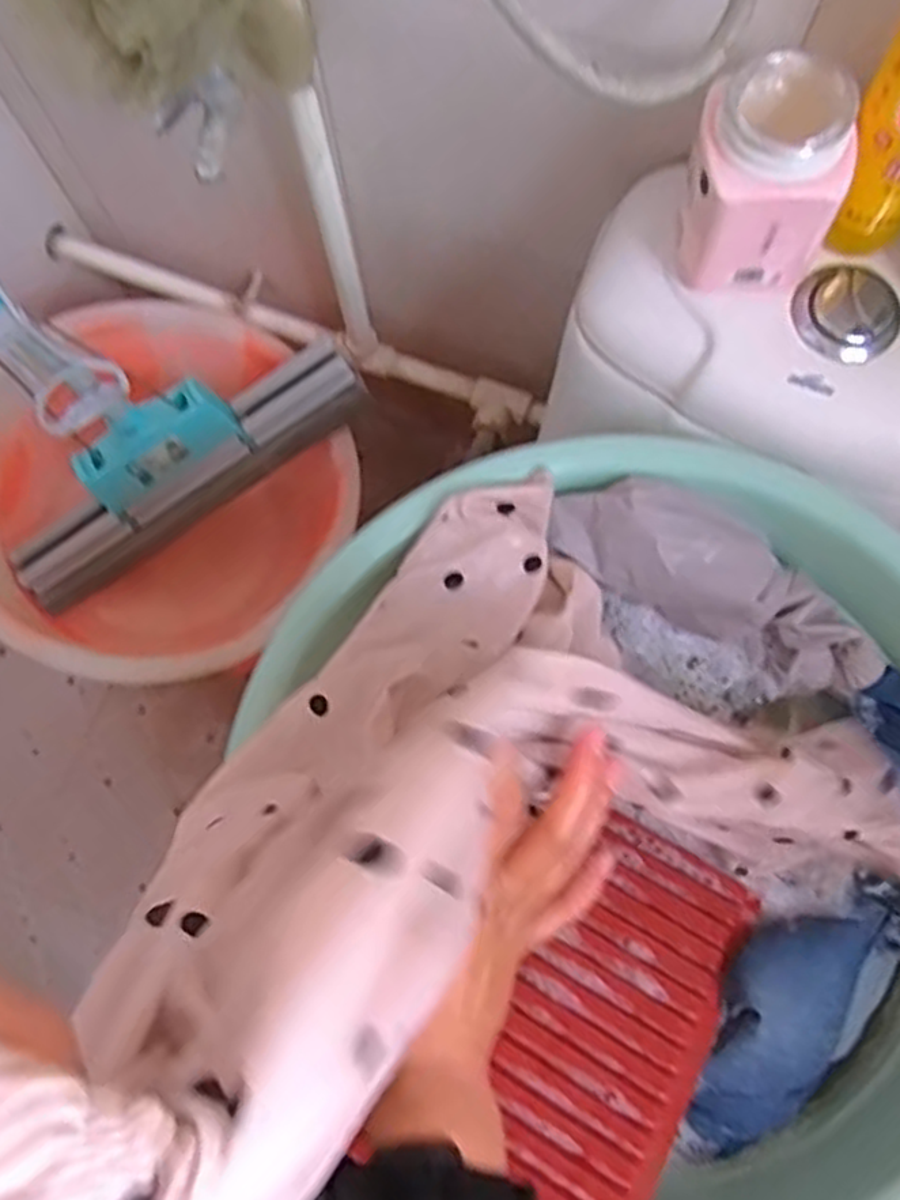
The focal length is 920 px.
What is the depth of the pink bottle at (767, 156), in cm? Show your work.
Edge pixels: (788, 49), (754, 289)
Physical size ~ 14.1 cm
Apparent size = sqrt((788 - 754)**2 + (289 - 49)**2) = 242 px
Depth = focal length * physical size / apparent size = 920 * 14.1 / 242 = 53.6 cm
